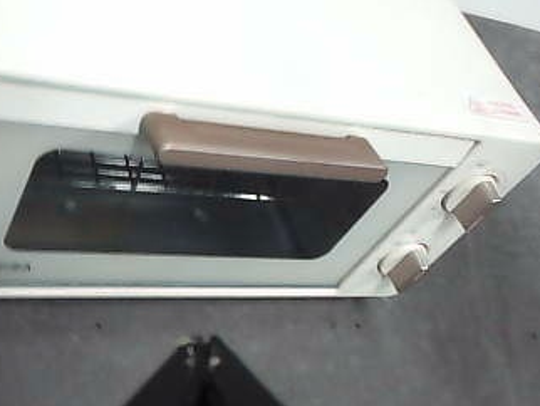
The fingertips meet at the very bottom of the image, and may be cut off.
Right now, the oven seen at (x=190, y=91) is 251 millimeters from the gripper tips.
